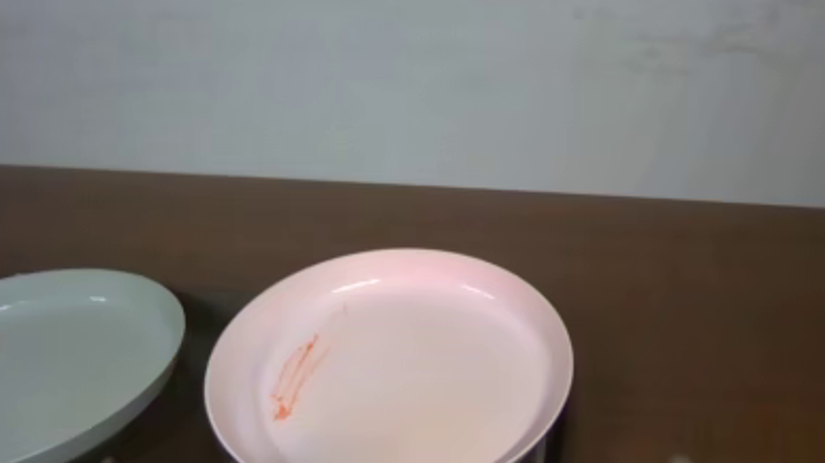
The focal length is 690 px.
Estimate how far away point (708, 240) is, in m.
0.540
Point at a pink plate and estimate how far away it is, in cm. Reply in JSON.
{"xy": [389, 378], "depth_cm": 37.7}
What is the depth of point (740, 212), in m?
0.588
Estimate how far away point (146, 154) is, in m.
0.658
